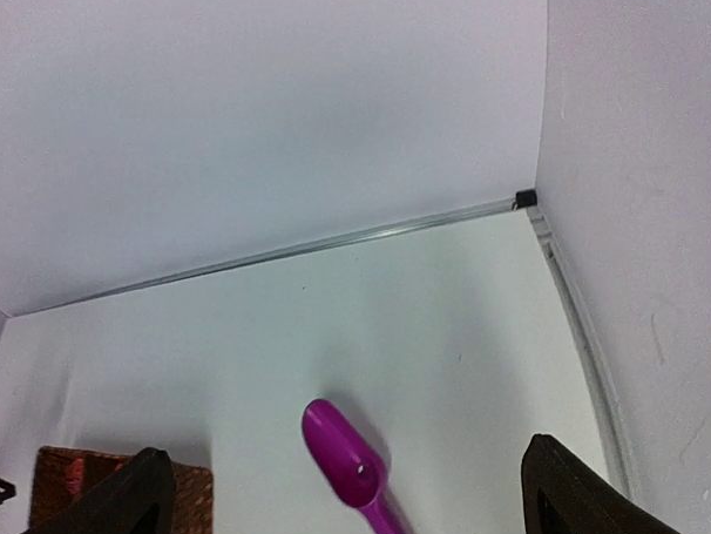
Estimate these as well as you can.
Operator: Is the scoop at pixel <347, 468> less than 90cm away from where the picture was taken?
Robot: Yes
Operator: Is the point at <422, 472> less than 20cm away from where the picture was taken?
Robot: No
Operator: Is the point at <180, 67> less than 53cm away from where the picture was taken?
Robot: Yes
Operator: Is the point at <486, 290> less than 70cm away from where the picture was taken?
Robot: Yes
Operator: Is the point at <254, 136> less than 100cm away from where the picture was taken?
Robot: Yes
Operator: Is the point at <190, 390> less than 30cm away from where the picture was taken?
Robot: No
